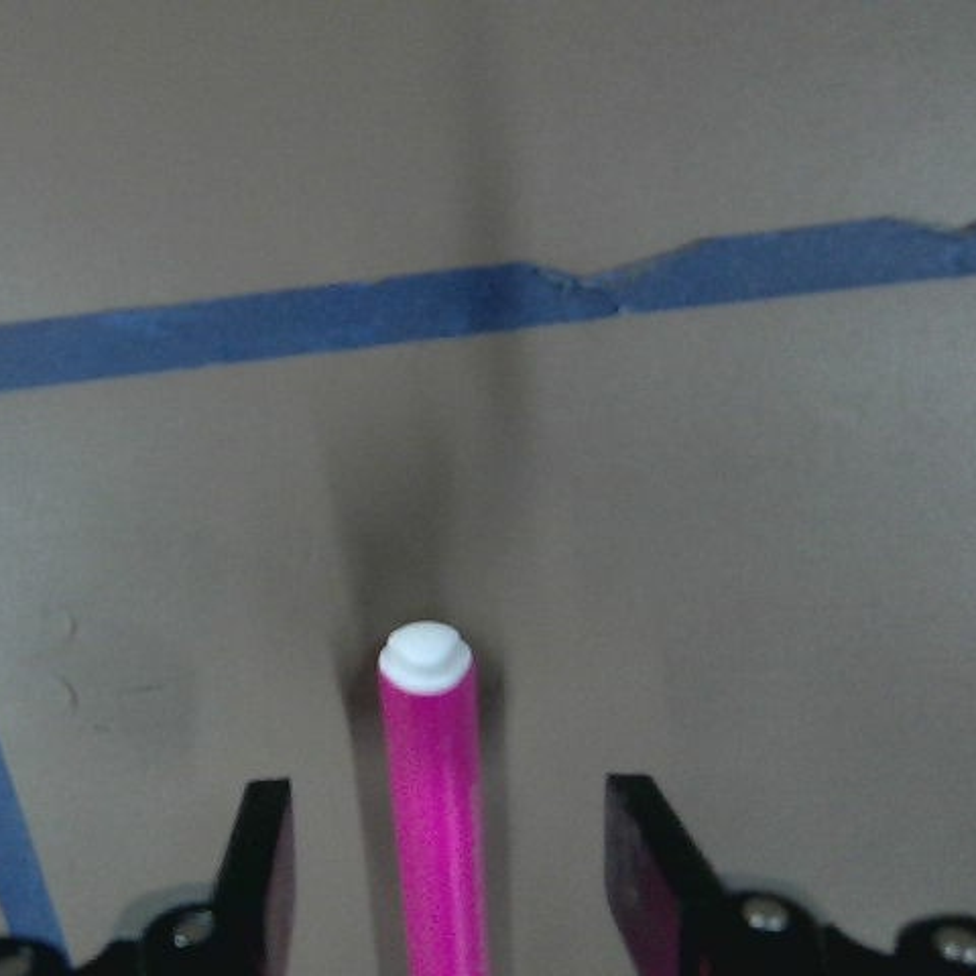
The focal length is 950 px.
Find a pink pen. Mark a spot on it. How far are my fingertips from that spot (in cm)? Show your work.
Where the fingertips would meet: pixel (447, 828), depth ≈ 16.0 cm
Pink pen: pixel (425, 661), depth ≈ 15.3 cm
Forward = object depth - fingertip depth = 15.3 - 16.0 = -0.7 cm
Right of the fingertips ≈ -0.4 cm
Down from the fingertips ≈ -3.0 cm
Distance = √(forward² + right² + down²) = √((-0.7)² + (-0.4)² + (-3.0)²) = 3.1 cm
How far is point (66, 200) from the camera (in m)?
0.131
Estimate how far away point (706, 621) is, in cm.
16.3
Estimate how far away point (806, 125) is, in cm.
13.0
